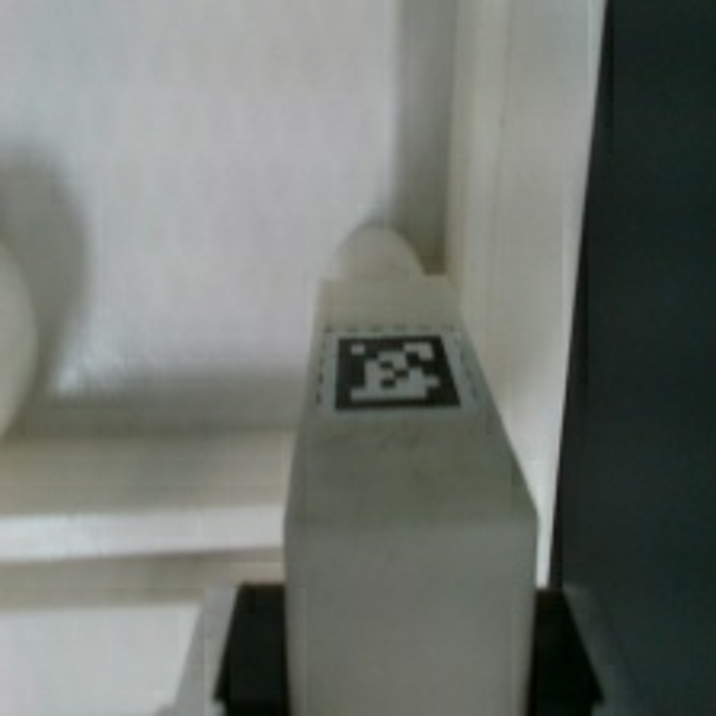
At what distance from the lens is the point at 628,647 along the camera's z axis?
17.7 centimetres

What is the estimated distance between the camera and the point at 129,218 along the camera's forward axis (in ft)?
0.458

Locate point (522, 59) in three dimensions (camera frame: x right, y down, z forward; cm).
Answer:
(3.5, -3.6, 11.1)

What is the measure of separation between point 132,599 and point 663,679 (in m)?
0.177

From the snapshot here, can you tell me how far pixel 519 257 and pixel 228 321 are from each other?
8.1 cm

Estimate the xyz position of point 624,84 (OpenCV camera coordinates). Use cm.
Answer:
(7.2, -4.2, 14.0)

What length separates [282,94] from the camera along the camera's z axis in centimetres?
13.5

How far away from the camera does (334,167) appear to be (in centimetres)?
14.0

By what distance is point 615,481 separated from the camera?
16.4 centimetres

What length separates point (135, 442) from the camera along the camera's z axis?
0.486 ft

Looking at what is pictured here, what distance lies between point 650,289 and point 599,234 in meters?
0.020

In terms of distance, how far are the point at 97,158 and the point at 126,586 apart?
0.066 m

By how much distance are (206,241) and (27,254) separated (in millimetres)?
49

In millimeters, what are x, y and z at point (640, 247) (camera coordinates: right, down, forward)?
(82, -17, 150)

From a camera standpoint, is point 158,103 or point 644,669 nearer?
point 158,103

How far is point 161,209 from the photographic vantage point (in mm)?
140

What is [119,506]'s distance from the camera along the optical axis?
0.421 ft

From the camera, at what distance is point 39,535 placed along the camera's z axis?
12.6cm

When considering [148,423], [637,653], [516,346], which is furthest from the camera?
[637,653]

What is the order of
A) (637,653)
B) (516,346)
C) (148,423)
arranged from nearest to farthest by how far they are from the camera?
(516,346) → (148,423) → (637,653)

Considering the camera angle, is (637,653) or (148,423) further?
(637,653)

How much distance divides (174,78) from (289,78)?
1.18 inches

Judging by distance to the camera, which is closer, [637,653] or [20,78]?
[20,78]
